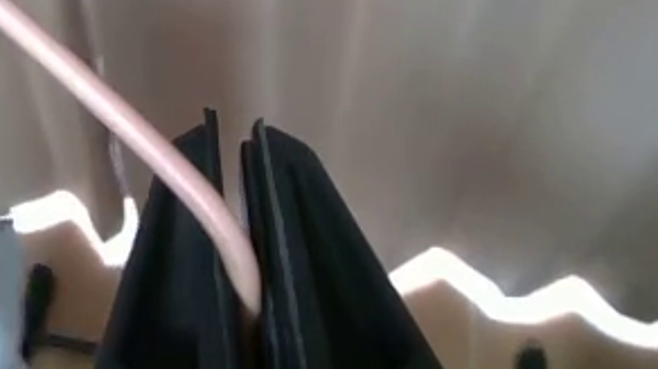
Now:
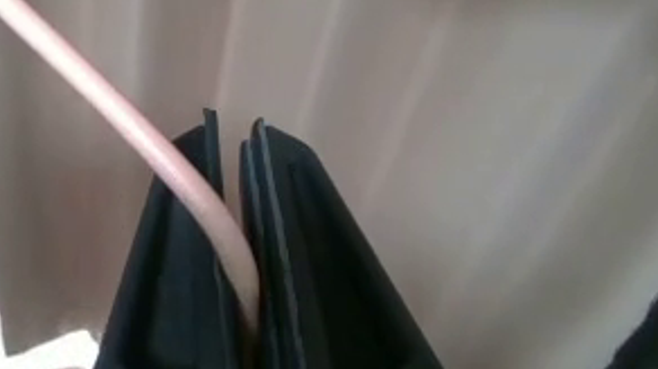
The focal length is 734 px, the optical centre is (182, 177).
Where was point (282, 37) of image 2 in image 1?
out of view
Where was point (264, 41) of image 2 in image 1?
out of view
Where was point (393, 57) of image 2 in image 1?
out of view
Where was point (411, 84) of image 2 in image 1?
out of view
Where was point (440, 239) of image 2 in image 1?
[643, 74]
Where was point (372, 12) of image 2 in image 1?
out of view
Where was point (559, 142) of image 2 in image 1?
out of view
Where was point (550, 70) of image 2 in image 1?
out of view
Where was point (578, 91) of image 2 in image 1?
out of view
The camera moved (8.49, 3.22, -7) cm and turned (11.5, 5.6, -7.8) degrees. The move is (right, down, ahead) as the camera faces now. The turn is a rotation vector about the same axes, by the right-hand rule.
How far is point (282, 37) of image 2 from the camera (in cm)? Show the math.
In image 1: out of view, so can't triangulate
Depth by eye ≈ 65.3 cm
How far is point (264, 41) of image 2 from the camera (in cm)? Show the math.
In image 1: out of view, so can't triangulate
Depth by eye ≈ 66.1 cm
